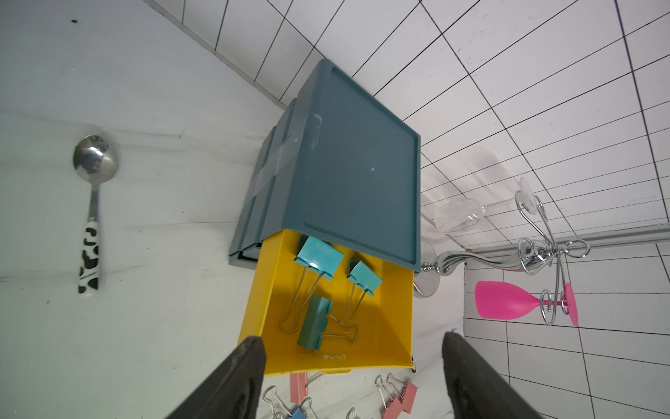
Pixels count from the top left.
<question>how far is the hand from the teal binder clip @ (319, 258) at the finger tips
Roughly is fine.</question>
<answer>7 inches.</answer>
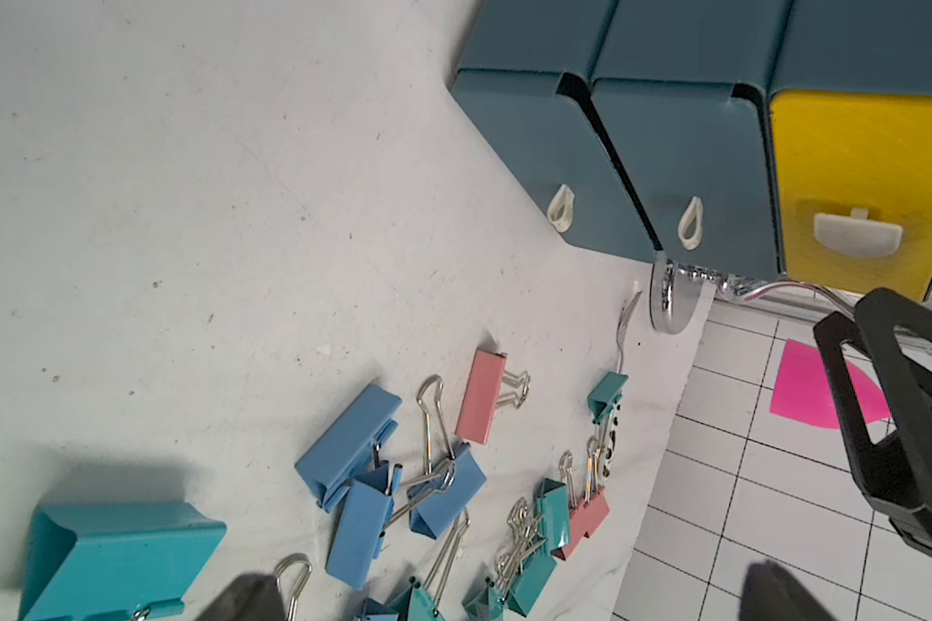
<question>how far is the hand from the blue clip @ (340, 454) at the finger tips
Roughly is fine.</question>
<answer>8 inches.</answer>
